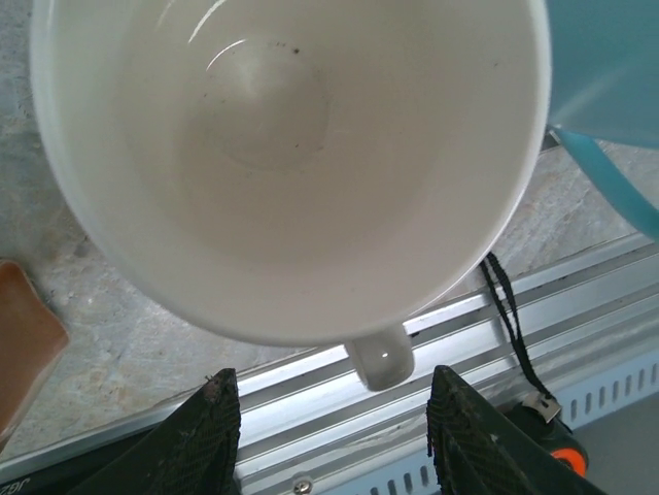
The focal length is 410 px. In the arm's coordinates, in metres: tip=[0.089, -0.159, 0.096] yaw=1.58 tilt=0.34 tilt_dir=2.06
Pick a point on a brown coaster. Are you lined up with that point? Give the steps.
Brown coaster: pixel (20, 351)
Spot straight below the gripper: (270, 262)
Error right in the image ≈ -0.088 m
Error up in the image ≈ -0.010 m
Image right, in the arm's axes = (cos(yaw), sin(yaw)) = (cos(1.58), sin(1.58)) = (-0.009, 1.000)
Image up, in the arm's axes = (-sin(yaw), cos(yaw)) = (-1.000, -0.009)
Move = error right · image right + error up · image up = -0.088 · (-0.009, 1.000) + (-0.010) · (-1.000, -0.009) = (0.011, -0.088) m
Goal = tip + move = (0.089, -0.159) + (0.011, -0.088) = (0.100, -0.247) m
Distance to move = √(0.011² + (-0.088)²) = 0.089 m
Lined up (within 0.02 m)? 0.089 ≥ 0.02, so no
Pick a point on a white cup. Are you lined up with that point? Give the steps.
White cup: pixel (288, 155)
Spot straight below the gripper: (270, 262)
Error right in the image ≈ 0.008 m
Error up in the image ≈ 0.047 m
Image right, in the arm's axes = (cos(yaw), sin(yaw)) = (cos(1.58), sin(1.58)) = (-0.009, 1.000)
Image up, in the arm's axes = (-sin(yaw), cos(yaw)) = (-1.000, -0.009)
Move = error right · image right + error up · image up = 0.008 · (-0.009, 1.000) + 0.047 · (-1.000, -0.009) = (-0.047, 0.008) m
Goal = tip + move = (0.089, -0.159) + (-0.047, 0.008) = (0.042, -0.151) m
Distance to move = √((-0.047)² + 0.008²) = 0.048 m
Lined up (within 0.02 m)? 0.048 ≥ 0.02, so no
